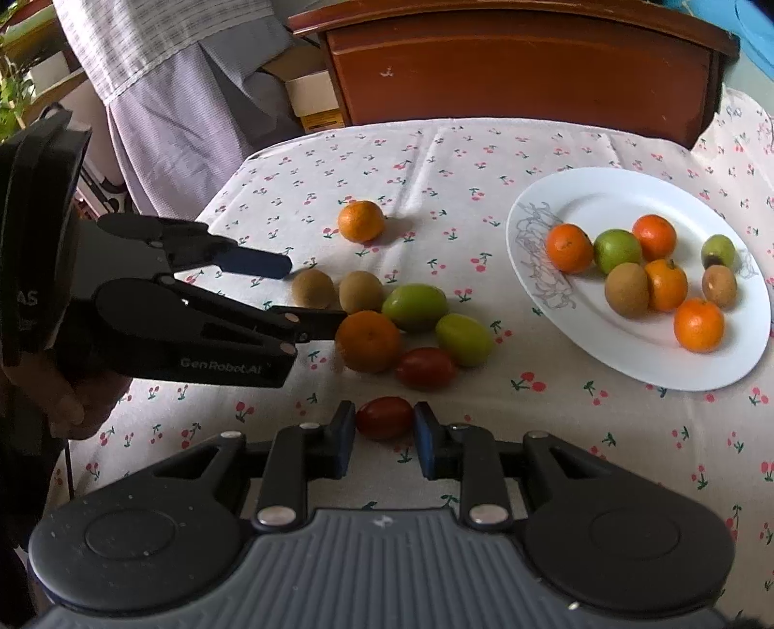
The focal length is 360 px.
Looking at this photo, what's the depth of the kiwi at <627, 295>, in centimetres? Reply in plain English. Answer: Looking through the camera, the kiwi at <627, 295> is about 16.0 cm away.
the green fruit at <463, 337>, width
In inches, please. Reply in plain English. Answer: The width of the green fruit at <463, 337> is 0.8 in.
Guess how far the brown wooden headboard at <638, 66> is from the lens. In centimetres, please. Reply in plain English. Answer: Along the camera's viewing axis, the brown wooden headboard at <638, 66> is 22.2 cm out.
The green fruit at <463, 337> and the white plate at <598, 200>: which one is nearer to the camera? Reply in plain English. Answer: Of the green fruit at <463, 337> and the white plate at <598, 200>, the camera is closer to the green fruit.
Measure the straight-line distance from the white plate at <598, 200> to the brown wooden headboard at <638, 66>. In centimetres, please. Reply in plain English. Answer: Going straight from the white plate at <598, 200> to the brown wooden headboard at <638, 66> covers 19.0 cm.
